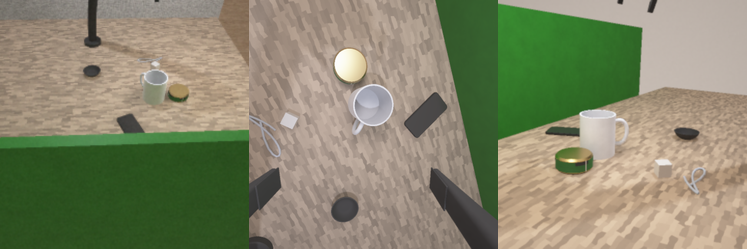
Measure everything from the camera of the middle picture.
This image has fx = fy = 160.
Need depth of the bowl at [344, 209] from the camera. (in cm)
About 48.2 cm

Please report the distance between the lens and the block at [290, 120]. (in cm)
About 38.1 cm

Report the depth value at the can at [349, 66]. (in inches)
About 15.5 in

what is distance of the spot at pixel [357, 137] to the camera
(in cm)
About 46.2 cm

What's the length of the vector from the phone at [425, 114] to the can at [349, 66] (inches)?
About 10.4 in

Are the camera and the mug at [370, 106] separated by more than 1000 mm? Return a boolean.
False

